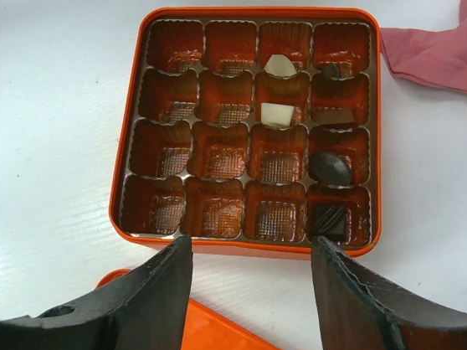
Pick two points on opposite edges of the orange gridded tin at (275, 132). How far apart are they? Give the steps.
Physical size ≈ 18.5 cm
Edges: (121, 132), (380, 132)
Apparent size = 380 - 121 = 259 px
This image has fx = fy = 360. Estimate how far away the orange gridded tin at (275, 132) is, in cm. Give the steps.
Distance from the camera = focal length · physical size / apparent size = 360 · 18.5 / 259 = 25.7 cm
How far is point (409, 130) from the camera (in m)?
0.304
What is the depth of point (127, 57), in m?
0.340
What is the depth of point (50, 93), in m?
0.338
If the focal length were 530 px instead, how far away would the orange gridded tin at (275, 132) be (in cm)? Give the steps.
Distance from the camera = focal length · physical size / apparent size = 530 · 18.5 / 259 = 37.9 cm
